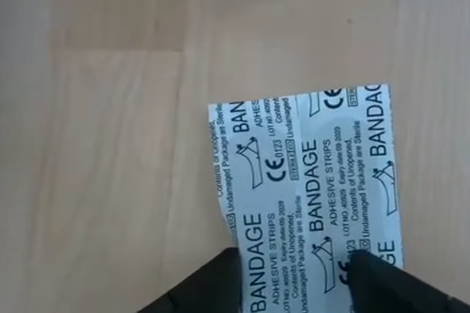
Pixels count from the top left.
The gap between the jaw tips and the sachet at (x=326, y=162) is about 3.2 centimetres.
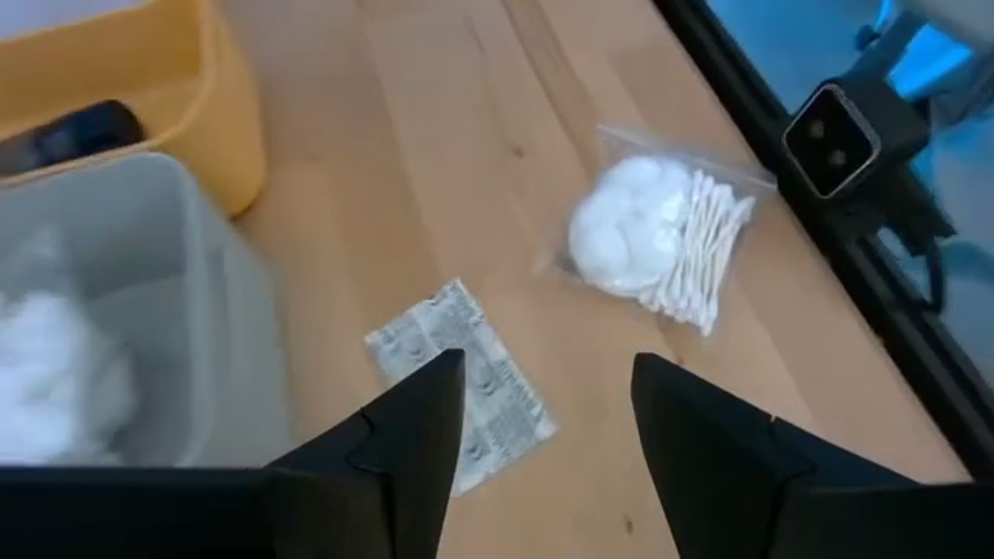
The gap between the jaw tips and the silvery printed sachet at (x=494, y=392) is about 13.2 centimetres.
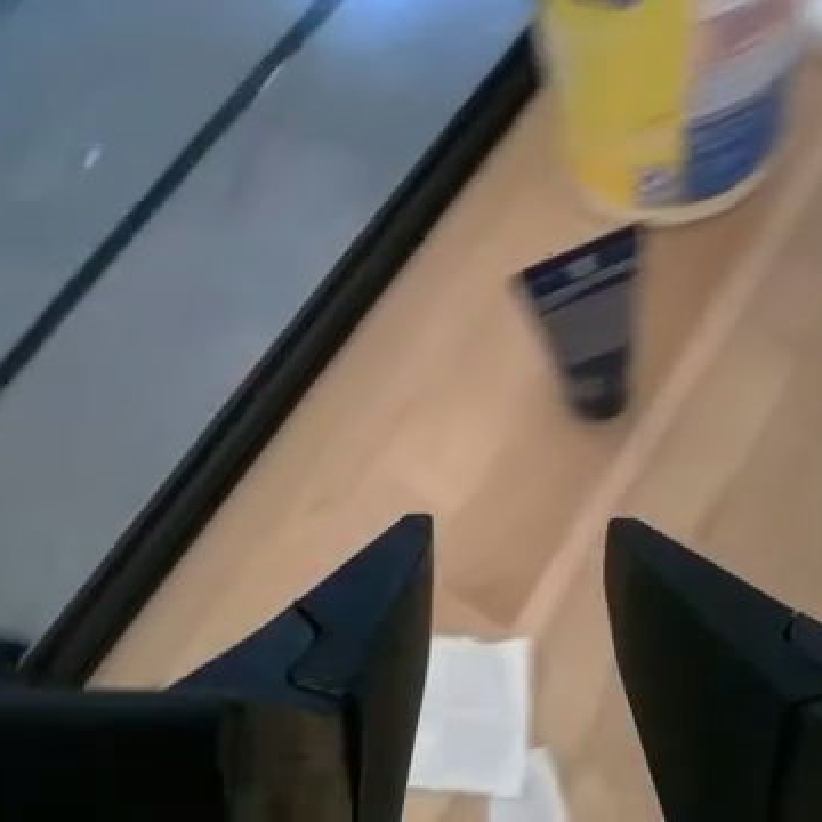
The gap between the jaw tips and the small black tube at (x=583, y=336) is about 17.3 centimetres.
